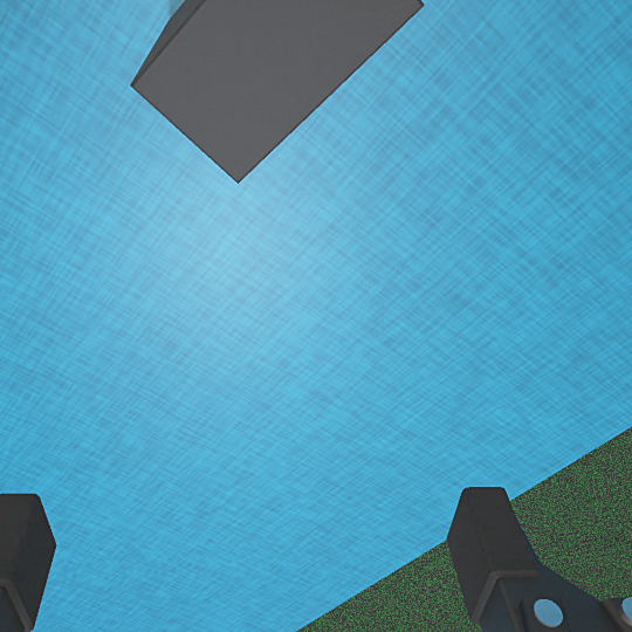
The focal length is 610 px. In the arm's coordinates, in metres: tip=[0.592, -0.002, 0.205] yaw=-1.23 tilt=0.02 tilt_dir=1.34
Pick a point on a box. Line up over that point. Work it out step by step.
Box: at (259, 68)
Going straight down, the gripper lands at: (257, 168)
Offset right in the picture ≈ 0.001 m
Offset up in the picture ≈ 0.068 m
Picture right, in the arm's axes = (cos(yaw), sin(yaw)) = (cos(-1.23), sin(-1.23)) = (0.334, -0.942)
Picture up, in the arm's axes = (-sin(yaw), cos(yaw)) = (0.942, 0.334)
Move = offset right * picture right + offset up * picture up = 0.001 * (0.334, -0.942) + 0.068 * (0.942, 0.334) = (0.064, 0.022) m
Target = tip + move = (0.592, -0.002) + (0.064, 0.022) = (0.656, 0.020) m
Distance to move = sqrt(0.064^2 + 0.022^2) = 0.068 m
Lined up before moving (within 0.02 m)? 0.068 >= 0.02, so no
